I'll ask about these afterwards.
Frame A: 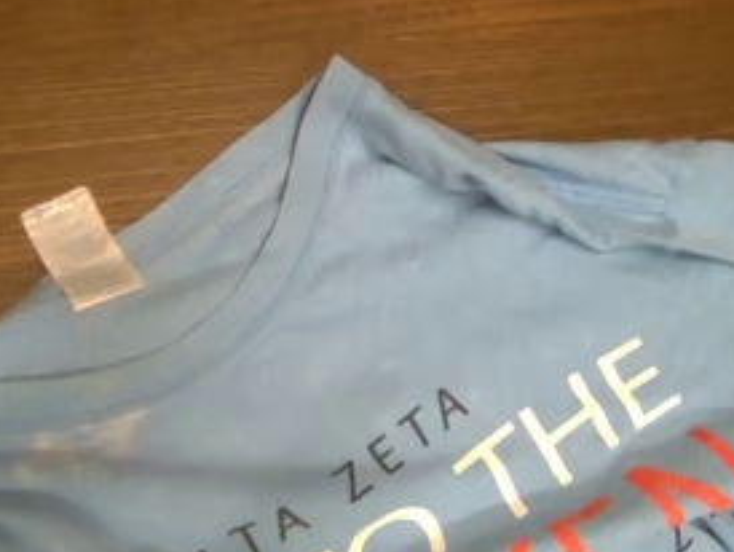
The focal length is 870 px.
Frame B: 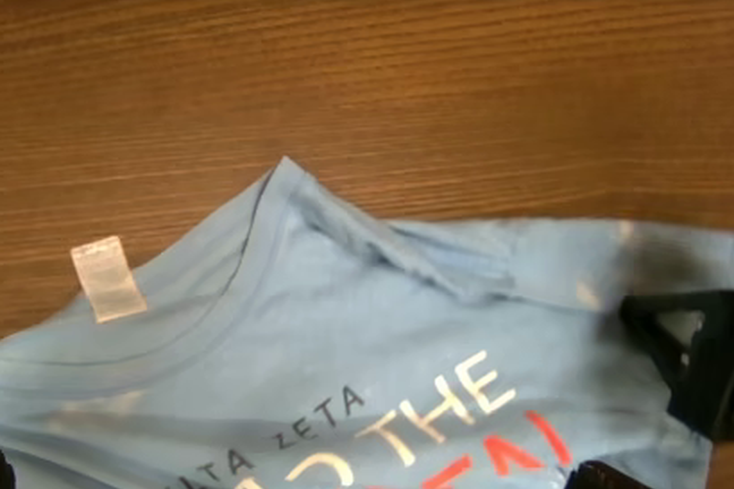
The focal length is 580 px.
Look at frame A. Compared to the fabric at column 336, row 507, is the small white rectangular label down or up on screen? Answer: up
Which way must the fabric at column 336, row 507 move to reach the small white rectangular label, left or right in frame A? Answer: left
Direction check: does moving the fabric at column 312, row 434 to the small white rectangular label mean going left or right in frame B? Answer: left
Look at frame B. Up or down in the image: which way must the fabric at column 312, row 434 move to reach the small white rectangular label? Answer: up
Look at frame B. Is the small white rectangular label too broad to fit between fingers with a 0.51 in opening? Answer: yes
